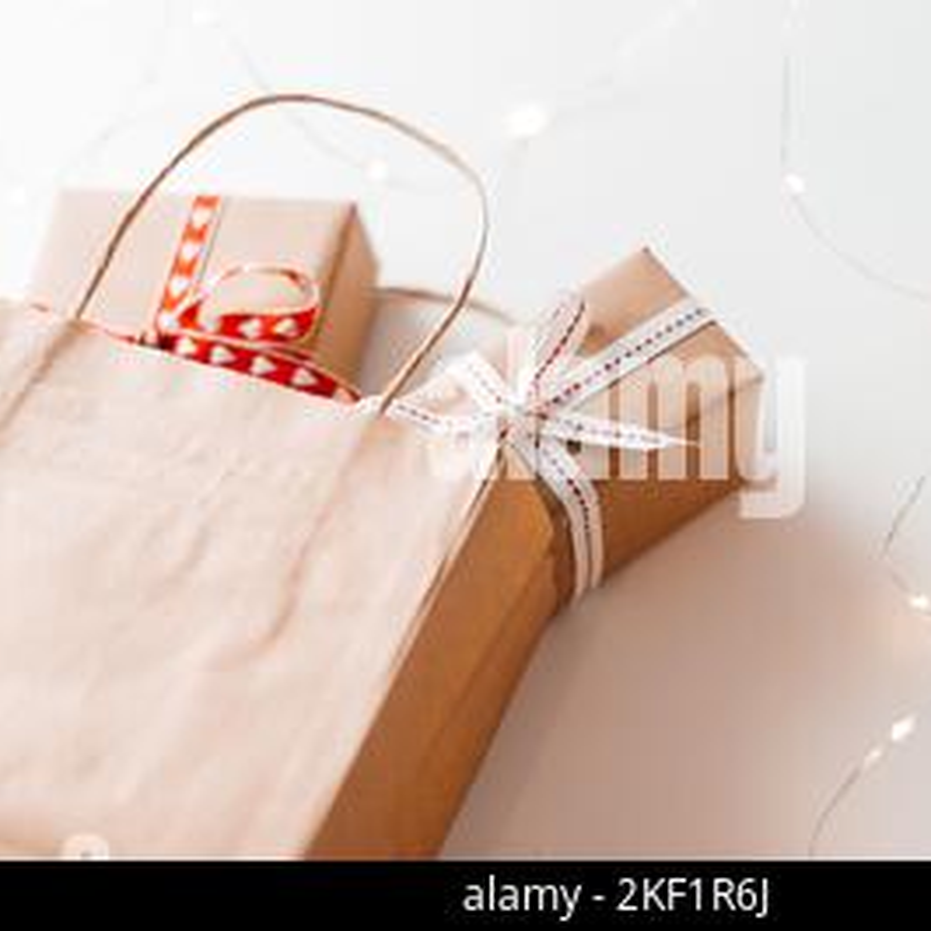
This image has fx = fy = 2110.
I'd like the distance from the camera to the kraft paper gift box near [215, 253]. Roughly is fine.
Approx. 0.76 meters.
